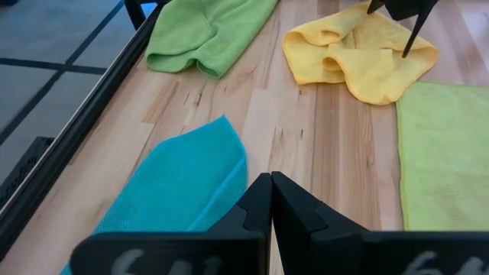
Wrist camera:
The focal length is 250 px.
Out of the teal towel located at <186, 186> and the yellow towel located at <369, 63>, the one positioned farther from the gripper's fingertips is the yellow towel.
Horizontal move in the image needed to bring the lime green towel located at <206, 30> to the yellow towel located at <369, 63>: right.
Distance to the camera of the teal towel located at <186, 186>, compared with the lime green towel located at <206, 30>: closer.
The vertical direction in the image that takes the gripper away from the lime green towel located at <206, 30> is down.
